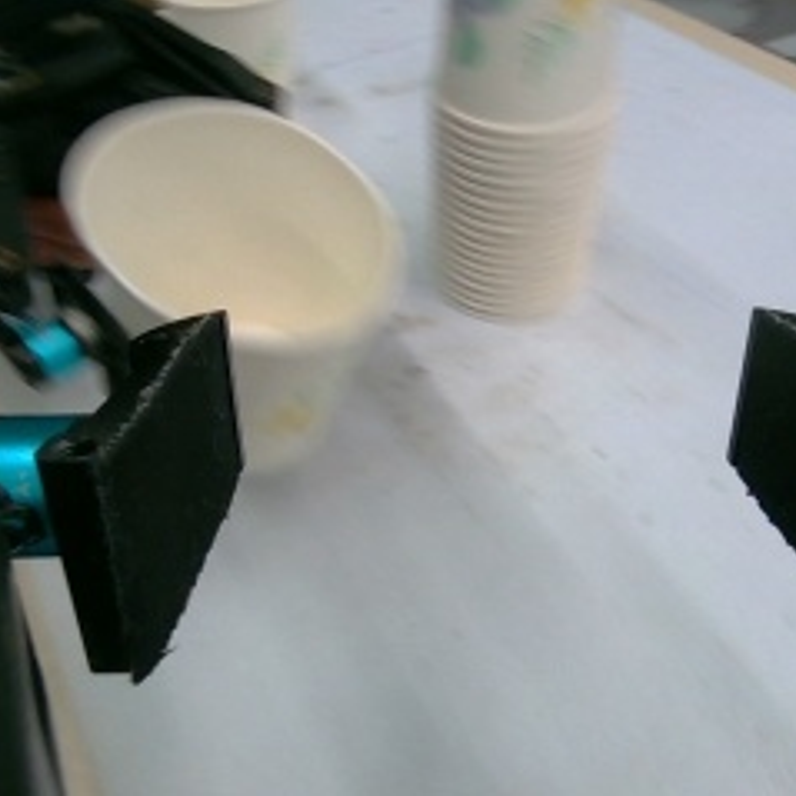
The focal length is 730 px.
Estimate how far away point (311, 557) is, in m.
0.252
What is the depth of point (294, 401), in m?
0.193
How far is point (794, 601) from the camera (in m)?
0.239
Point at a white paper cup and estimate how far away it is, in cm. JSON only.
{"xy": [231, 221], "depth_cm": 18.4}
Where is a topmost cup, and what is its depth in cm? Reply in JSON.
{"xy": [531, 44], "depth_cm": 24.1}
